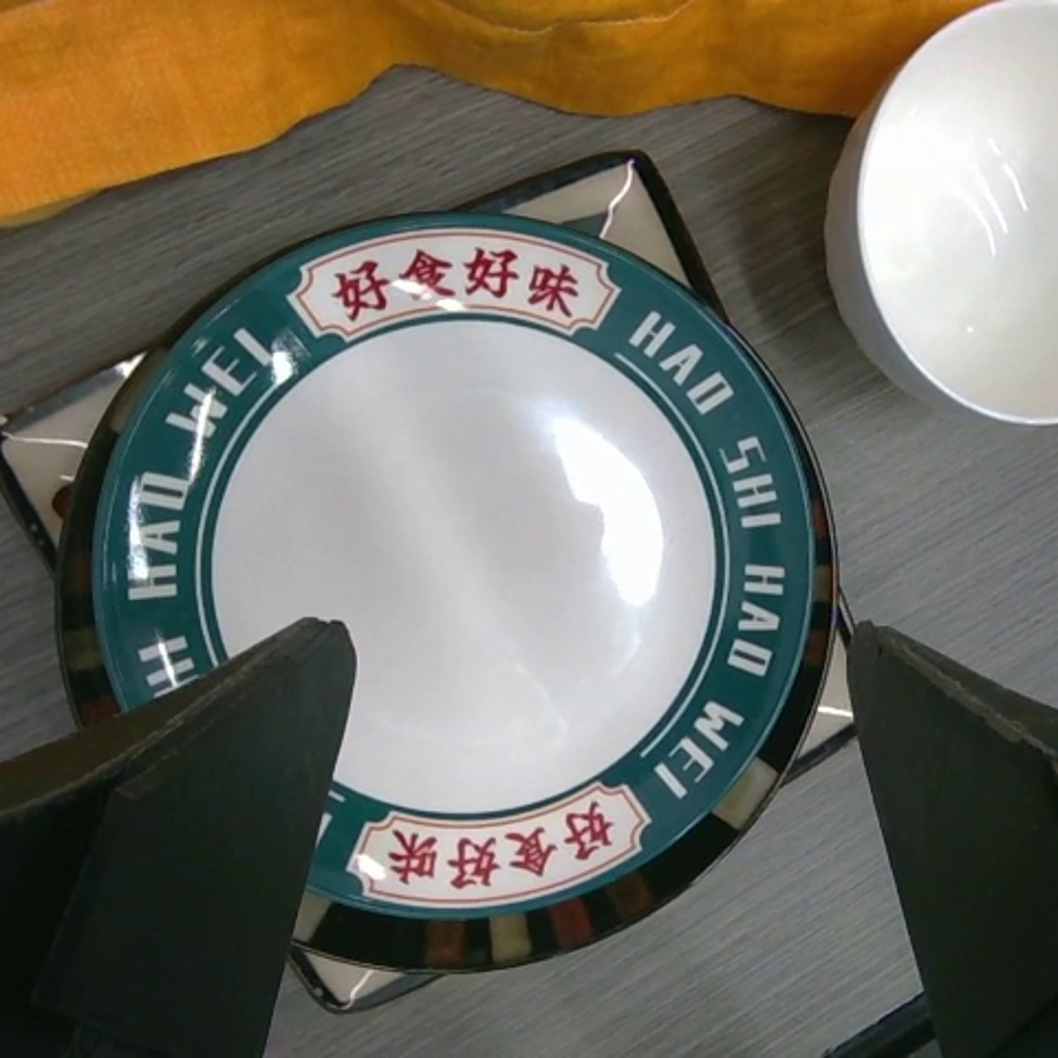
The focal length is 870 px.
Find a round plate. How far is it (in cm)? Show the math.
Position in the image: (567, 450)
Opposite edges: (200, 321), (729, 845)
Span in pixels = √((729 - 200)² + (845 - 321)²) = 745 px
Real span ≈ 21.4 cm
Distance = focal length × real span / span in pixels = 870 × 21.4 / 745 = 25.0 cm
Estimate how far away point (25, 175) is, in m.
0.224
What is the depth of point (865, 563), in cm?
31.4
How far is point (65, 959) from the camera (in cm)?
7.1
